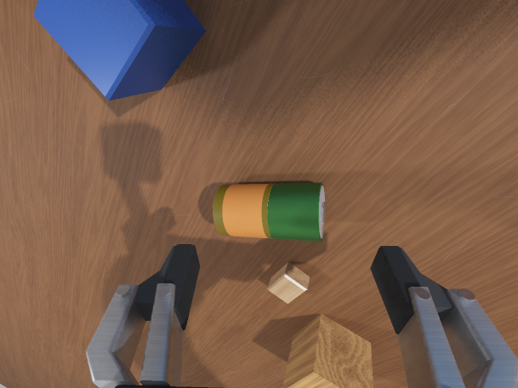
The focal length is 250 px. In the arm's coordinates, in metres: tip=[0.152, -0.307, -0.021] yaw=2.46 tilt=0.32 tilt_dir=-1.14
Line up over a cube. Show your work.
Cube: pixel (122, 40)
Going straight down, the gripper lands at: (294, 227)
Error right in the image ≈ -0.073 m
Error up in the image ≈ 0.084 m
Image right, in the arm's axes = (cos(yaw), sin(yaw)) = (cos(2.46), sin(2.46)) = (-0.777, 0.630)
Image up, in the arm's axes = (-sin(yaw), cos(yaw)) = (-0.630, -0.777)
Move = error right × image right + error up × image up = -0.073 × (-0.777, 0.630) + 0.084 × (-0.630, -0.777) = (0.004, -0.111) m
New position = tip + move = (0.152, -0.307) + (0.004, -0.111) = (0.156, -0.418) m
Distance to move = √(0.004² + (-0.111)²) = 0.111 m
Lined up before moving (within 0.02 m)? 0.111 ≥ 0.02, so no
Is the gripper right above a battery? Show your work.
Battery: pixel (270, 211)
Going straight down, the gripper lands at: (294, 227)
Error right in the image ≈ -0.014 m
Error up in the image ≈ 0.006 m
Image right, in the arm's axes = (cos(yaw), sin(yaw)) = (cos(2.46), sin(2.46)) = (-0.777, 0.630)
Image up, in the arm's axes = (-sin(yaw), cos(yaw)) = (-0.630, -0.777)
Move = error right × image right + error up × image up = -0.014 × (-0.777, 0.630) + 0.006 × (-0.630, -0.777) = (0.007, -0.013) m
New position = tip + move = (0.152, -0.307) + (0.007, -0.013) = (0.159, -0.320) m
Distance to move = √(0.007² + (-0.013)²) = 0.015 m
Lined up (within 0.02 m)? 0.015 < 0.02, so yes
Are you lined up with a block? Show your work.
Block: pixel (288, 282)
Going straight down, the gripper lands at: (294, 227)
Error right in the image ≈ -0.004 m
Error up in the image ≈ -0.063 m
Image right, in the arm's axes = (cos(yaw), sin(yaw)) = (cos(2.46), sin(2.46)) = (-0.777, 0.630)
Image up, in the arm's axes = (-sin(yaw), cos(yaw)) = (-0.630, -0.777)
Move = error right × image right + error up × image up = -0.004 × (-0.777, 0.630) + (-0.063) × (-0.630, -0.777) = (0.043, 0.046) m
New position = tip + move = (0.152, -0.307) + (0.043, 0.046) = (0.195, -0.261) m
Distance to move = √(0.043² + 0.046²) = 0.063 m
Lined up (within 0.02 m)? 0.063 ≥ 0.02, so no
